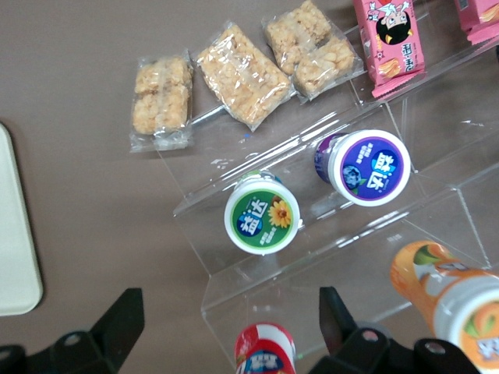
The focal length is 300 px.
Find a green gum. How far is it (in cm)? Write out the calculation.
Location: (262, 217)
Edges: (234, 189), (288, 244)
Size in the image = sqrt((288 - 234)**2 + (244 - 189)**2) = 77 px
Actual size ~ 5.6 cm
Depth = focal length * actual size / size in the image = 300 * 5.6 / 77 = 21.8 cm
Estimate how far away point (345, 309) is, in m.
0.115
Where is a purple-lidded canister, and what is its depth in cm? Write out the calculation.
Location: (368, 166)
Edges: (357, 131), (370, 206)
Size in the image = sqrt((370 - 357)**2 + (206 - 131)**2) = 76 px
Actual size ~ 5.4 cm
Depth = focal length * actual size / size in the image = 300 * 5.4 / 76 = 21.3 cm
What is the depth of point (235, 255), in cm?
38.8
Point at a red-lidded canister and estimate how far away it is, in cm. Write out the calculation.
Location: (265, 351)
Edges: (235, 348), (295, 348)
Size in the image = 295 - 235 = 60 px
Actual size ~ 4.8 cm
Depth = focal length * actual size / size in the image = 300 * 4.8 / 60 = 24.0 cm
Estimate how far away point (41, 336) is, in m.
0.420
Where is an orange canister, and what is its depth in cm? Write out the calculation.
Location: (459, 301)
Edges: (431, 333), (481, 269)
Size in the image = sqrt((481 - 431)**2 + (333 - 269)**2) = 81 px
Actual size ~ 4.9 cm
Depth = focal length * actual size / size in the image = 300 * 4.9 / 81 = 18.1 cm
